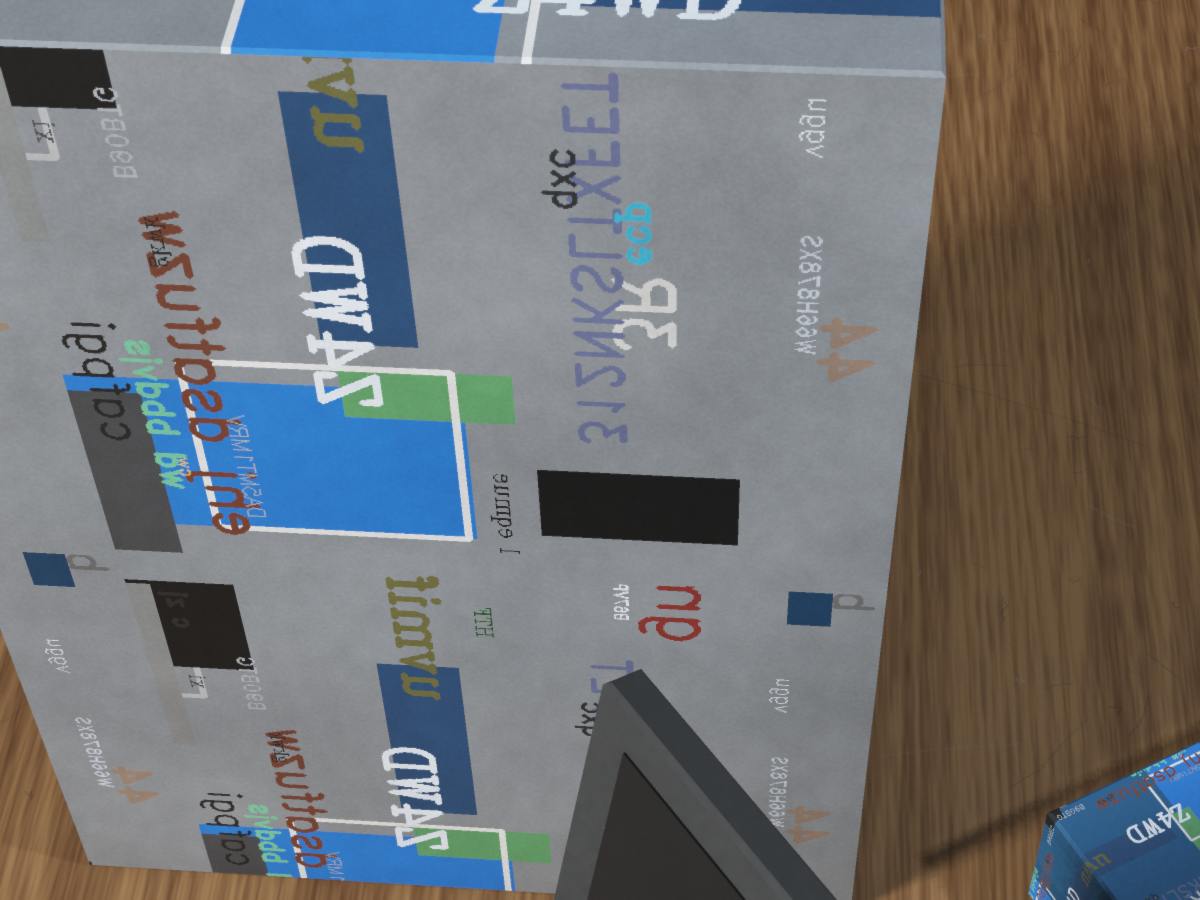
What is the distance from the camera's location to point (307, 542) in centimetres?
46.8

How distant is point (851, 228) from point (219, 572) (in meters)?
0.167

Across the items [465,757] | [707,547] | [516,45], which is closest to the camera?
[516,45]

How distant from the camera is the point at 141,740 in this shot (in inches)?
20.90

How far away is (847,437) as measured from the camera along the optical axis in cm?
42.9

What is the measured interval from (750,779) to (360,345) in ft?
0.526

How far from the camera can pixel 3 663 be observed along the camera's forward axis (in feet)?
2.040

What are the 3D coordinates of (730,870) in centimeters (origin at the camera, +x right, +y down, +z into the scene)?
(2.1, 6.8, 35.9)

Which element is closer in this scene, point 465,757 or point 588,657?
point 588,657

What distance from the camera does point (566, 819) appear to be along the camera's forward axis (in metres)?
0.541

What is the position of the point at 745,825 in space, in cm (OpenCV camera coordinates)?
(2.3, 6.0, 35.8)

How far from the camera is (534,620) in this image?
482 mm

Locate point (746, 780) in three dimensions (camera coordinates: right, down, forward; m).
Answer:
(0.034, 0.077, 0.522)

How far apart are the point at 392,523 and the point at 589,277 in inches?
3.34

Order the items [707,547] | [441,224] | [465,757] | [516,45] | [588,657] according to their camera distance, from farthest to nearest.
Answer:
[465,757], [588,657], [707,547], [441,224], [516,45]

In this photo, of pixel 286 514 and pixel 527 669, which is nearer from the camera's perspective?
pixel 286 514

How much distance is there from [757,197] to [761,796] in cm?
18.9

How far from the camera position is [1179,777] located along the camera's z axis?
1.775 feet

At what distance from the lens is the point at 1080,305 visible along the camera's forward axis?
2.305ft

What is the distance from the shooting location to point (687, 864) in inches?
14.55

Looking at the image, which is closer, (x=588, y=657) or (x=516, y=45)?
(x=516, y=45)

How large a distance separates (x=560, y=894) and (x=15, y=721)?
0.247 meters

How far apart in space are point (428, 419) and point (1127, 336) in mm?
326
